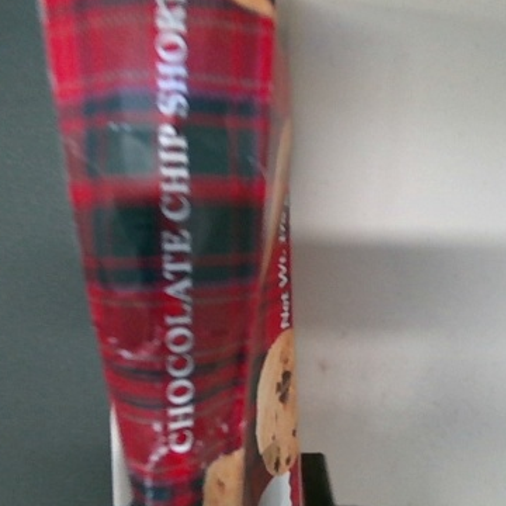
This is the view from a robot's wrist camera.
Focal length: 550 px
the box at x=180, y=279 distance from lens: 7.0 cm
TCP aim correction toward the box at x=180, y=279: left by 0.1 cm, then up by 7.0 cm
